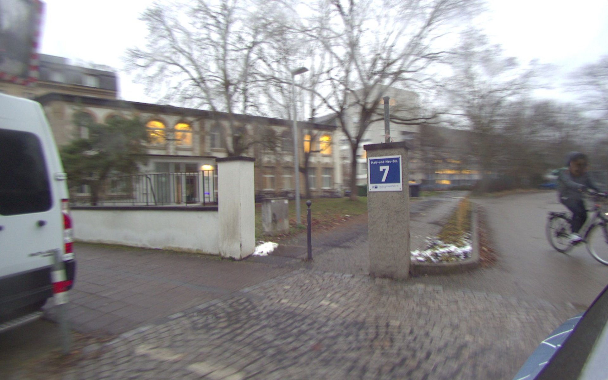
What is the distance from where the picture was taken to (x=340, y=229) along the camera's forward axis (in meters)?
9.17

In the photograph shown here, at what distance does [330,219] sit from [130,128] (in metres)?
13.1

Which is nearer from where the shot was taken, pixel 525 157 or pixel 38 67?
pixel 38 67

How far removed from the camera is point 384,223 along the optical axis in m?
4.71

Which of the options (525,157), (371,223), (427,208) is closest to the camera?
(371,223)

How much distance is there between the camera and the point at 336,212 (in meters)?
13.4

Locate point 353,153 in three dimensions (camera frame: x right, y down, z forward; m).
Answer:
(11.02, -6.51, 64.56)

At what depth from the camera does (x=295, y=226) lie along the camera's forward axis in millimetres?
9356

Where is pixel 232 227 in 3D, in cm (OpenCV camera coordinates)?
(-131, 77, 611)

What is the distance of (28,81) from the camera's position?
2598 millimetres

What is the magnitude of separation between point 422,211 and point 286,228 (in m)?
7.12

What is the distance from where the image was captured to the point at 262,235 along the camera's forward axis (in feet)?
26.4

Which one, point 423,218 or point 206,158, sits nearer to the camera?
point 423,218

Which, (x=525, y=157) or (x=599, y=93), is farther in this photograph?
(x=525, y=157)

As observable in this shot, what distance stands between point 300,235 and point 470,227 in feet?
14.5

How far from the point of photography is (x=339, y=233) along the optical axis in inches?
328

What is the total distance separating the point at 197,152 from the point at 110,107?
6.85 meters

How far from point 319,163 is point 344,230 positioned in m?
25.0

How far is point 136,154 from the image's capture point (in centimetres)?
1727

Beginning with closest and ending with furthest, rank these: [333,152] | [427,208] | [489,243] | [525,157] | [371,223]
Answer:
[371,223] < [489,243] < [427,208] < [333,152] < [525,157]

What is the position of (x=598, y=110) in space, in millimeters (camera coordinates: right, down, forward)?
(25202, -6150, 26567)

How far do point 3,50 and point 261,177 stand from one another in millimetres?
27252

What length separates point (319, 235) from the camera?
828cm
